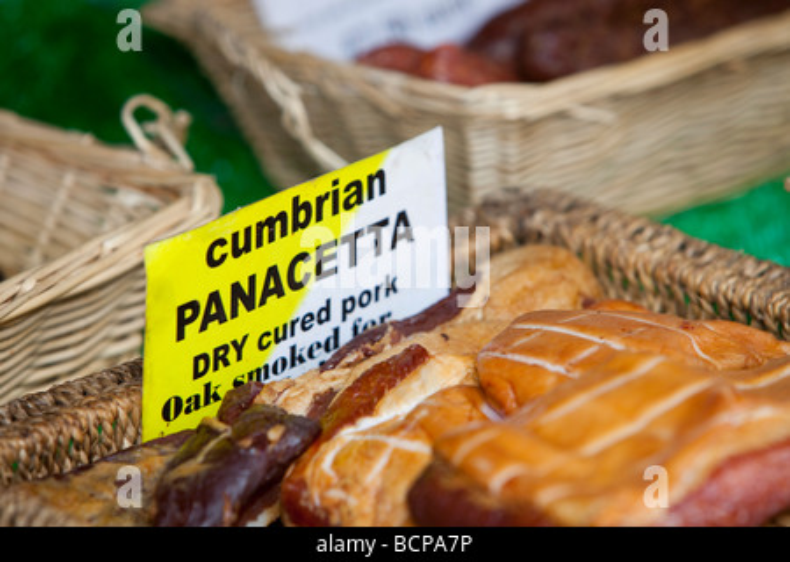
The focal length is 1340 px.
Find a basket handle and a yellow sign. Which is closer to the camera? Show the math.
Basket handle: pixel (158, 130), depth ≈ 71.6 cm
Yellow sign: pixel (290, 280), depth ≈ 54.1 cm
Depths: 54.1 < 71.6
Answer: yellow sign
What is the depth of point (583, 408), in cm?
43.6
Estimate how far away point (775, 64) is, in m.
0.76
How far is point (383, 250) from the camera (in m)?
0.56
